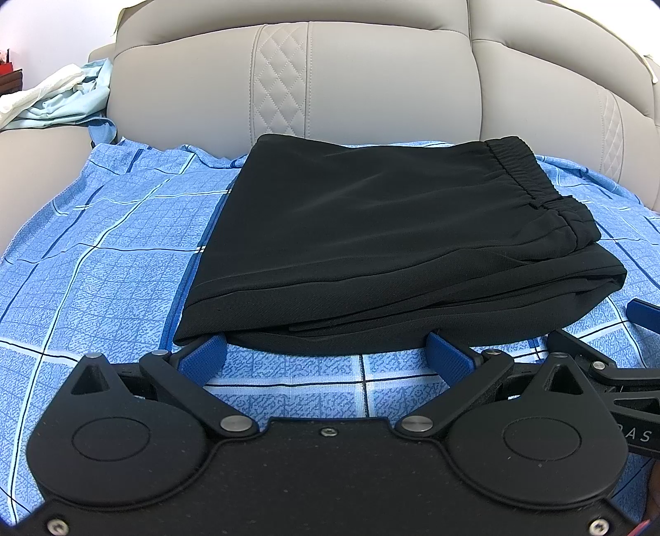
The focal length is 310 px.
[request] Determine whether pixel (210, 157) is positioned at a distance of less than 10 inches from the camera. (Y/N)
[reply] N
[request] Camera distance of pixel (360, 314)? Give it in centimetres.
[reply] Roughly 13.9 centimetres.
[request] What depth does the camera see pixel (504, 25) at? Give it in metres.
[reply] Close to 0.367 metres.
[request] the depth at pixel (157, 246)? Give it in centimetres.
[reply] About 21.0 centimetres.
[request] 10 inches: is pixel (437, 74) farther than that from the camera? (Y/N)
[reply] Y
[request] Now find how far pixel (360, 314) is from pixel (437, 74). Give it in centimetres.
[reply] Around 43.8 centimetres, point to point.
